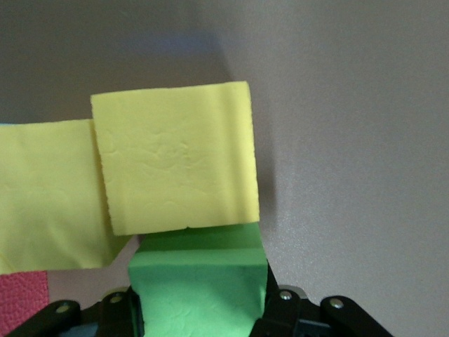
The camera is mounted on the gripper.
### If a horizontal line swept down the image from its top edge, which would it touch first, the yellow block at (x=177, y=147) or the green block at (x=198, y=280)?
the yellow block

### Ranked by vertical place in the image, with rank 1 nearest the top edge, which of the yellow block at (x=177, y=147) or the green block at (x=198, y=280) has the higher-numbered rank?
the green block

